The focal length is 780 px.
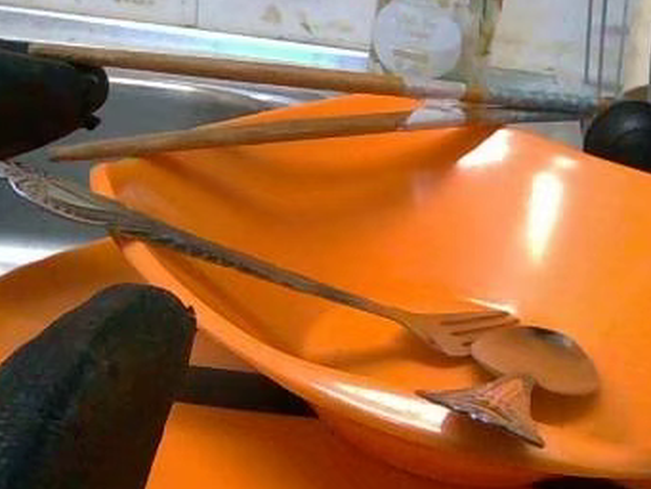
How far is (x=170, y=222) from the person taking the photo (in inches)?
8.09

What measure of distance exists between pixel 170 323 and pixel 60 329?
0.056 ft

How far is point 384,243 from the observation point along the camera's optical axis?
0.269 m

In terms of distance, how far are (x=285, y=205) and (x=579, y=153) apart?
0.111 metres

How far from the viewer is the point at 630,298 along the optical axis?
9.56 inches

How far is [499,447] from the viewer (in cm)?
12.7

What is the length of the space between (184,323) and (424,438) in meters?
0.050

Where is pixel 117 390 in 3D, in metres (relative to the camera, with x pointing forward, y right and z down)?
(0.082, -0.022, 0.015)

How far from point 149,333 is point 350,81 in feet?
0.665

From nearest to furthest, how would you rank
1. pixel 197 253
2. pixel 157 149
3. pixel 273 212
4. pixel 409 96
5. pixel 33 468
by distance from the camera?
pixel 33 468
pixel 197 253
pixel 157 149
pixel 273 212
pixel 409 96

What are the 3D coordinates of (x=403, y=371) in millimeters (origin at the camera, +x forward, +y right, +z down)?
(236, 24, 39)

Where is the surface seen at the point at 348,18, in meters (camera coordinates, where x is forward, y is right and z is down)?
(0.614, 0.019, -0.181)

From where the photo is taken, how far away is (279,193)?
25.2 cm

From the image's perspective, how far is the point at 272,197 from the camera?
0.819 feet

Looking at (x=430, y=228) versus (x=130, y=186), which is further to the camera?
(x=430, y=228)

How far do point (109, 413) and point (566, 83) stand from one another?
57.2 cm

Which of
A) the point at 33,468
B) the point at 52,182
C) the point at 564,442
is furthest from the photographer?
the point at 52,182

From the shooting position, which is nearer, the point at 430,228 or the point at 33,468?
the point at 33,468

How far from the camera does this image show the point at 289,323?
0.233 m

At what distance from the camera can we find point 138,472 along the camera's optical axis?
8.7 centimetres

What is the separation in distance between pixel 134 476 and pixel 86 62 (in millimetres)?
160

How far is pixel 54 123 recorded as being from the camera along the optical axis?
21.1 centimetres

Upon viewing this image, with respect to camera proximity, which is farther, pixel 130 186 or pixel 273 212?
pixel 273 212
